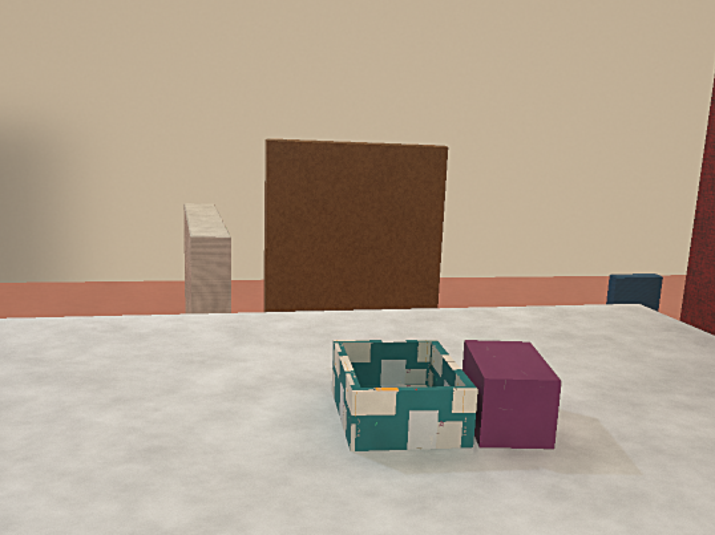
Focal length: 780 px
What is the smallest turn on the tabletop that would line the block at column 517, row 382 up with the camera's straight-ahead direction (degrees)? ~1°.
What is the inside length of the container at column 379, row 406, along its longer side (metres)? ~0.129 m.
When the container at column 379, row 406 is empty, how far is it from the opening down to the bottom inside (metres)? ~0.045 m.
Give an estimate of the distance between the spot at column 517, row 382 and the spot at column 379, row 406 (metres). ~0.118 m.
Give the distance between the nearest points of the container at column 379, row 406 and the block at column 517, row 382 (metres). ~0.005 m.
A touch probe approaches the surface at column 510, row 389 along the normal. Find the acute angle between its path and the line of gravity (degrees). ~90°.
